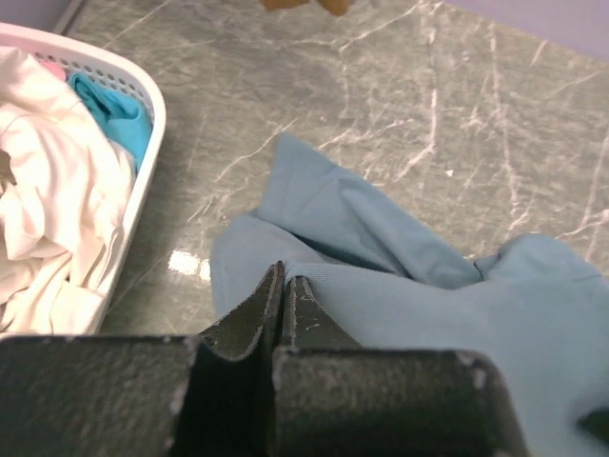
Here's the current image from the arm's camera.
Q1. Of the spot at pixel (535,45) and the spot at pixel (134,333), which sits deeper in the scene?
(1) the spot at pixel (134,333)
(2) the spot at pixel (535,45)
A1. 2

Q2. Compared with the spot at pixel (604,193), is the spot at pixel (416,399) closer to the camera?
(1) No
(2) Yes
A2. 2

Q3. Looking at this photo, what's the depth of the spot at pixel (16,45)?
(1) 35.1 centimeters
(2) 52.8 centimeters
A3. 1

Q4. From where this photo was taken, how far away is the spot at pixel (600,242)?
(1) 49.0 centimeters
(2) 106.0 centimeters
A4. 1

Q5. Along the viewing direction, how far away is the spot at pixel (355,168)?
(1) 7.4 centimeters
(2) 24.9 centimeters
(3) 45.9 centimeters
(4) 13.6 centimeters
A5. 3

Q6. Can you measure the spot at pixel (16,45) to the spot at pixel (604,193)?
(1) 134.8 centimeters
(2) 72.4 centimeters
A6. 2

